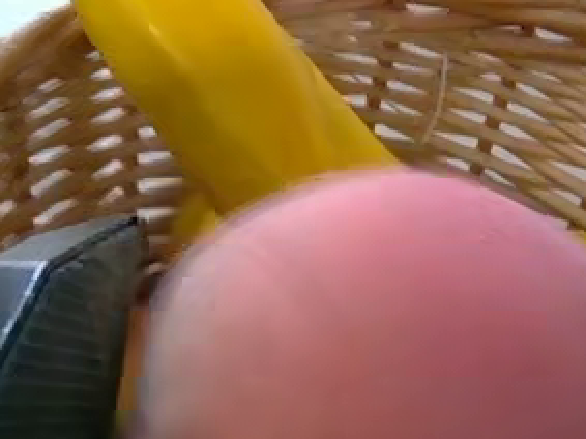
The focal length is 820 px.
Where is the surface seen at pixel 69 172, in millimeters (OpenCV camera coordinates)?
(-50, -10, 186)

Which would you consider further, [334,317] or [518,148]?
[518,148]

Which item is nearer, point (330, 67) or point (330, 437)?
point (330, 437)

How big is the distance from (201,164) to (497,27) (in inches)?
3.54

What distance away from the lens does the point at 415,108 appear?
213 mm

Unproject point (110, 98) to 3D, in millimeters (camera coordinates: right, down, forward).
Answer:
(-40, -27, 185)

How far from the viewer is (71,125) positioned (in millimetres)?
181

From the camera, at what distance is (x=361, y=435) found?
7.6 centimetres

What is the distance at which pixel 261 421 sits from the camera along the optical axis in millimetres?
78

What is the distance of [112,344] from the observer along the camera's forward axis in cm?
8.5

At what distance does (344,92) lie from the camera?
0.692 ft

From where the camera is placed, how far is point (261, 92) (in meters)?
0.149

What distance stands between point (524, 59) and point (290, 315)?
139mm

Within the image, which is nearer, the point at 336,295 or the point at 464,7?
the point at 336,295

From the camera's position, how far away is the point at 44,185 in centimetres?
18.1

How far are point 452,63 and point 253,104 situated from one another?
76mm

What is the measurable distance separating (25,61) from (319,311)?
10.7 cm

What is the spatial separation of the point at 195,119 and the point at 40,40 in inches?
1.69

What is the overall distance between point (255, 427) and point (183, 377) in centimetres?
1.1

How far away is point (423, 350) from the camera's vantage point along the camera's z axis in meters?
0.080

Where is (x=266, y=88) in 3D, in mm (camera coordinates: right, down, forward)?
(-5, -24, 149)
